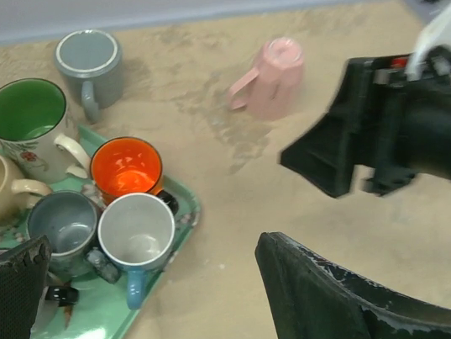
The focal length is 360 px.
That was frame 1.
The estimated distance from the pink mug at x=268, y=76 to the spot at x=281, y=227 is 0.216 metres.
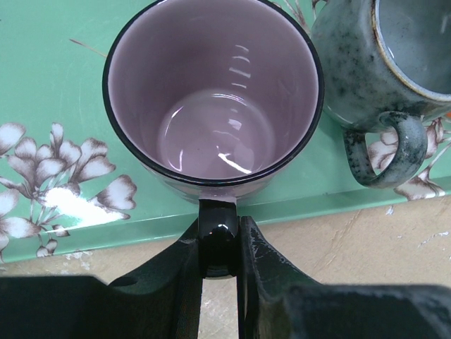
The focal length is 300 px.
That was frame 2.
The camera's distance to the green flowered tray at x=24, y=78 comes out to 0.201 metres.
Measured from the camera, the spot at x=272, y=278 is 0.076 metres away.
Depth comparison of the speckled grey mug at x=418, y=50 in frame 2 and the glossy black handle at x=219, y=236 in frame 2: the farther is the speckled grey mug.
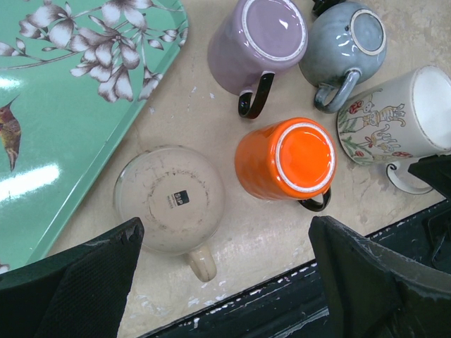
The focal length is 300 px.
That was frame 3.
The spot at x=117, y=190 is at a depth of 0.258 metres.
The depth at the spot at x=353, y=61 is 0.330 metres.
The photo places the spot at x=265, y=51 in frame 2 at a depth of 0.133 metres.
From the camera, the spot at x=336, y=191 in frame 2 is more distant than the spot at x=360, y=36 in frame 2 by 0.080 metres.
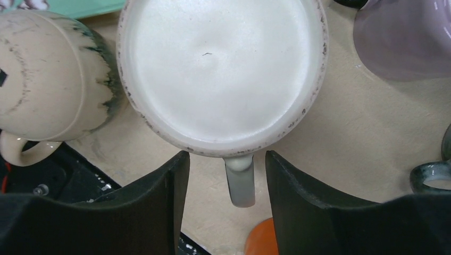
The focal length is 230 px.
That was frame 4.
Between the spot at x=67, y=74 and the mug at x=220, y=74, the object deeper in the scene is the spot at x=67, y=74.
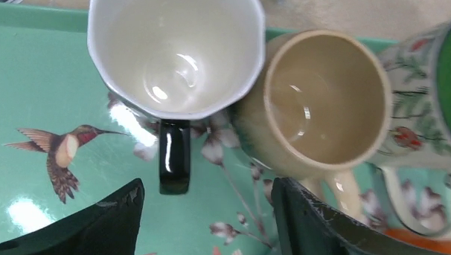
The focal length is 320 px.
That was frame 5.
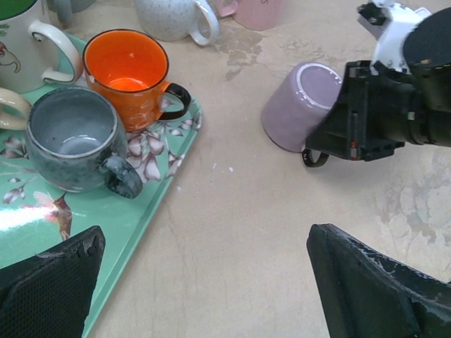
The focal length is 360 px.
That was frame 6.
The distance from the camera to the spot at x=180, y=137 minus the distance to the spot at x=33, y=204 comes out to 0.074 metres.
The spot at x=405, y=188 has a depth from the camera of 0.508 metres.
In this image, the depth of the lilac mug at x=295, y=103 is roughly 0.426 metres.
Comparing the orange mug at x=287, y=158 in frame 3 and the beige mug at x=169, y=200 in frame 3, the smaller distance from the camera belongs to the beige mug.
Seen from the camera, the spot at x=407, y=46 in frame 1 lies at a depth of 0.741 metres.
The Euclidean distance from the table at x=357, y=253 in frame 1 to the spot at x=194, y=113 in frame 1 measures 0.321 metres.
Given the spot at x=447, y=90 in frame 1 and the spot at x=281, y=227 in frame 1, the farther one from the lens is the spot at x=281, y=227 in frame 1.
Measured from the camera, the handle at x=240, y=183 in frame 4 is 0.136 metres away.
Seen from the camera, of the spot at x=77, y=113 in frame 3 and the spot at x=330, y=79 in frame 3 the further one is the spot at x=330, y=79 in frame 3.
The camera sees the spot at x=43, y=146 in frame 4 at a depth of 0.225 metres.
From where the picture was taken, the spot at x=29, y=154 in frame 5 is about 0.233 metres away.
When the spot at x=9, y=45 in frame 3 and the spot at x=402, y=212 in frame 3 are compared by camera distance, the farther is the spot at x=402, y=212 in frame 3.
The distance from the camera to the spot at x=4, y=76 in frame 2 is 0.200 metres.
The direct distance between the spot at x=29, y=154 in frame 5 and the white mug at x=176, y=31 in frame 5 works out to 0.149 metres.
